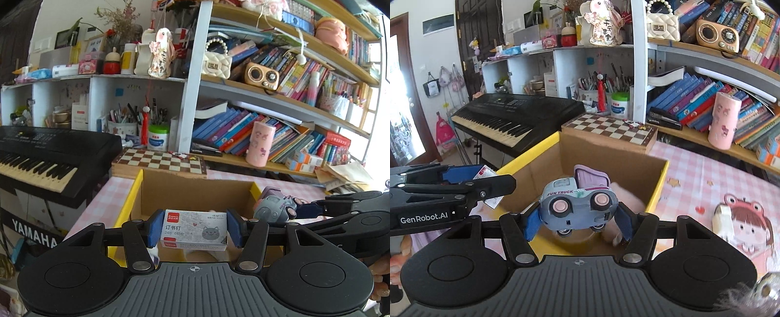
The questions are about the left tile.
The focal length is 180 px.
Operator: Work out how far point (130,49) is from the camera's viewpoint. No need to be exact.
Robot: About 21 inches.
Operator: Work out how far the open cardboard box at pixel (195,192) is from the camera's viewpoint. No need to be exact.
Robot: About 15 inches.
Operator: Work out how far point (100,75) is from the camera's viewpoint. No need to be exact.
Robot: About 23 inches.
